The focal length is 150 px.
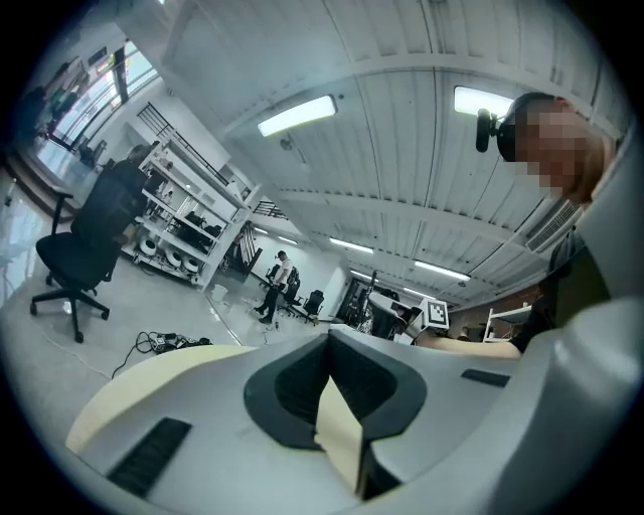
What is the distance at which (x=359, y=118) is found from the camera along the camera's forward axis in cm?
134.4

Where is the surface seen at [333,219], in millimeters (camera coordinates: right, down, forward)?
(224, -894, 3820)

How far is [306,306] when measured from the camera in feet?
15.29

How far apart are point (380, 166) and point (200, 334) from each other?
3170 mm

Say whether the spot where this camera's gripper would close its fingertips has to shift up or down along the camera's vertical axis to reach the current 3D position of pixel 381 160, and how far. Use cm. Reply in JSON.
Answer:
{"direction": "up", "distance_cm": 130.0}

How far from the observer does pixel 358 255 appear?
5.07m

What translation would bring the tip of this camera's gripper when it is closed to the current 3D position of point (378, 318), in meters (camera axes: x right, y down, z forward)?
(0.123, 0.101, 0.231)

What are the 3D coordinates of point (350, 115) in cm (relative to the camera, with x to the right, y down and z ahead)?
(29.3, -158.7, 135.2)

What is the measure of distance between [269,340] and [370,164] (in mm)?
3165

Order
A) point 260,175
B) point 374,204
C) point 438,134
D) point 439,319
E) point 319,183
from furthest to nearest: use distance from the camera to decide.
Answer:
1. point 260,175
2. point 319,183
3. point 374,204
4. point 438,134
5. point 439,319

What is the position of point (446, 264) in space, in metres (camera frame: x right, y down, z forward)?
(2.902, 0.226, 3.068)

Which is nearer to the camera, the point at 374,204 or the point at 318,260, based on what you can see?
the point at 374,204

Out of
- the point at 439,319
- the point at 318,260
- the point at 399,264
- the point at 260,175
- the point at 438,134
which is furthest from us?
the point at 318,260

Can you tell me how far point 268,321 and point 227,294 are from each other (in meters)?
1.17

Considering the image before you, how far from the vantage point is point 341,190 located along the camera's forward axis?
269.6 cm

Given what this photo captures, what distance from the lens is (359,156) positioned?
1.85 metres

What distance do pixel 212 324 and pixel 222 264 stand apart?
2745 mm

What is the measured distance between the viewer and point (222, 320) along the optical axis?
2019mm

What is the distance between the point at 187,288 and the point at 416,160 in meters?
4.00

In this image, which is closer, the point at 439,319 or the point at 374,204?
the point at 439,319

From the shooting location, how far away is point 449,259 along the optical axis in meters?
2.85

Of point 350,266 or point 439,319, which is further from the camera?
point 350,266

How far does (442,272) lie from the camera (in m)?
2.71

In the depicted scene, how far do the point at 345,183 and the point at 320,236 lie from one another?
256.8 cm

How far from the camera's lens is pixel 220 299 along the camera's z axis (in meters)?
2.54

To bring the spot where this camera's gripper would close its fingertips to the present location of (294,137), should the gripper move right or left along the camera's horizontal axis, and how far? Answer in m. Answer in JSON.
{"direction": "left", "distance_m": 0.473}

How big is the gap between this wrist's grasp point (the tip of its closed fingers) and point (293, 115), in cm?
195.2
